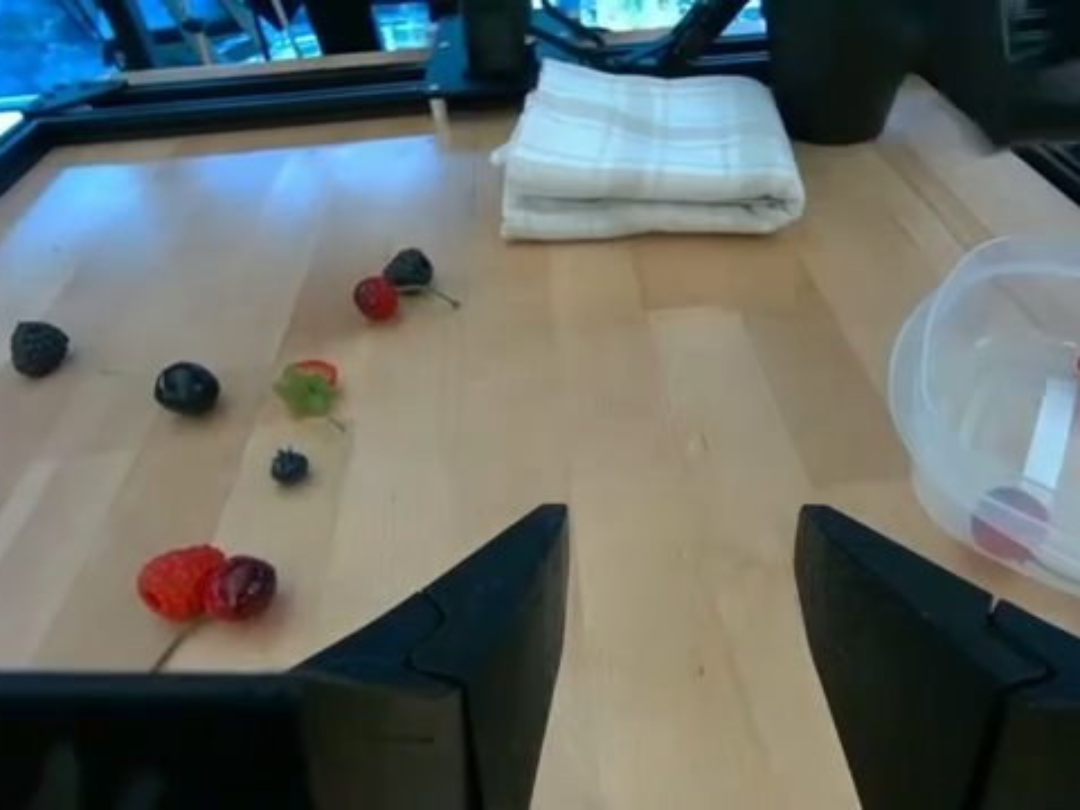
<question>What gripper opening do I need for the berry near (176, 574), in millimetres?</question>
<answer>21 mm</answer>
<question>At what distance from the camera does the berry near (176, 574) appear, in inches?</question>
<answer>9.7 in</answer>
